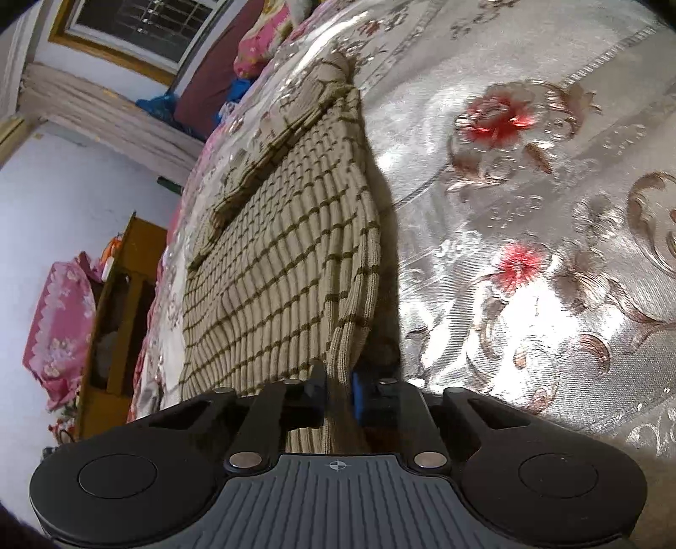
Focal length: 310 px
the wooden cabinet near (x=118, y=320) range from camera:
1.276 metres
the spot at pixel (x=581, y=147) distance from viewpoint:
0.105 metres
dist the spot at pixel (x=384, y=142) to the spot at pixel (x=581, y=147):
0.142 metres
the spot at pixel (x=125, y=375) depth from viewpoint:
1.166 metres
farthest of the spot at pixel (x=198, y=152) and the spot at pixel (x=428, y=34):
the spot at pixel (x=198, y=152)
point-to-point distance the wooden cabinet near (x=118, y=320)–the spot at pixel (x=198, y=152):
1.534 metres
the spot at pixel (x=417, y=125) depth:
0.192 metres
